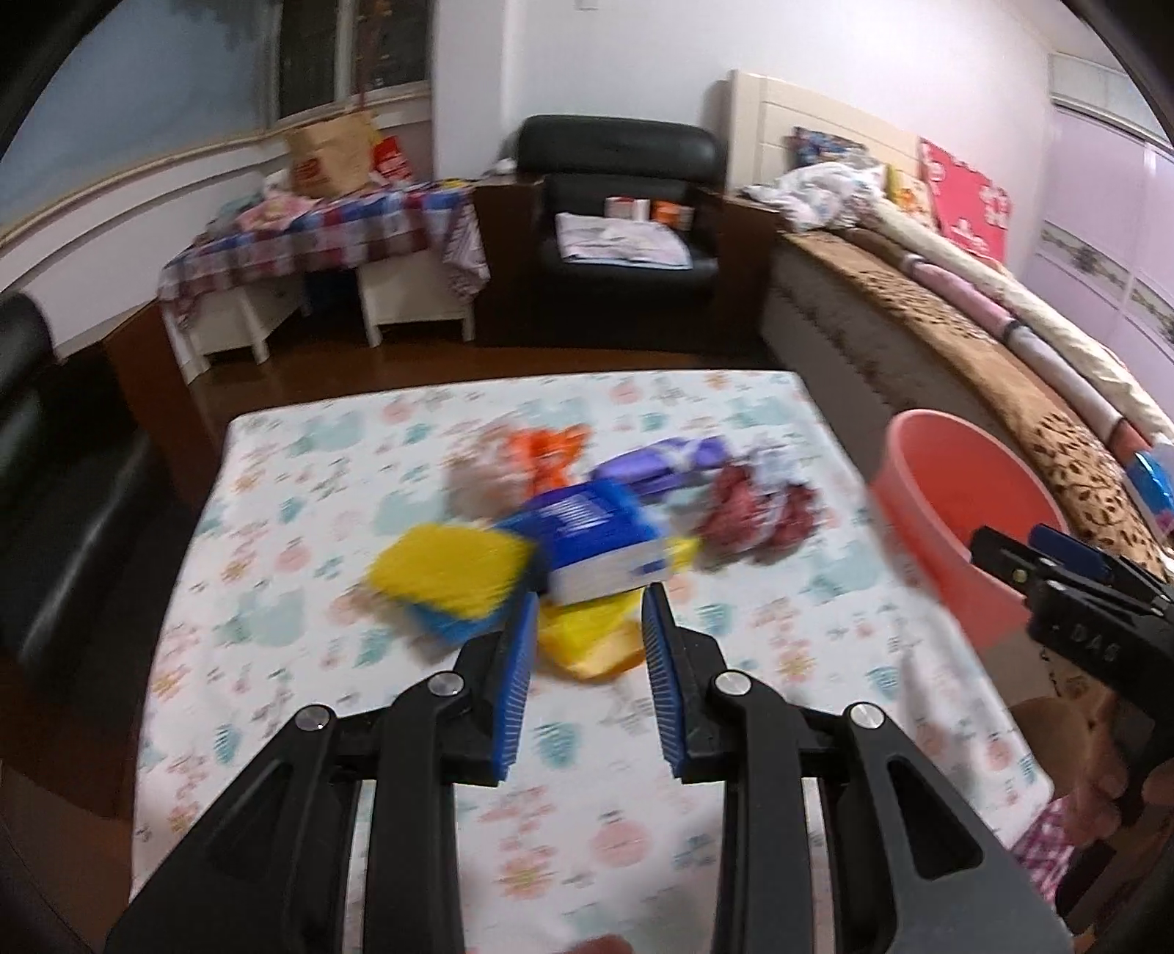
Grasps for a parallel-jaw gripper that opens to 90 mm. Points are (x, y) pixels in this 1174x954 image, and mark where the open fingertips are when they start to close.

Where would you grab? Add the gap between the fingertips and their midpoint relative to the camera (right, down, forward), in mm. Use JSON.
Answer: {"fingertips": [[696, 490], [824, 547]], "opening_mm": 90, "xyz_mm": [107, 22, 265]}

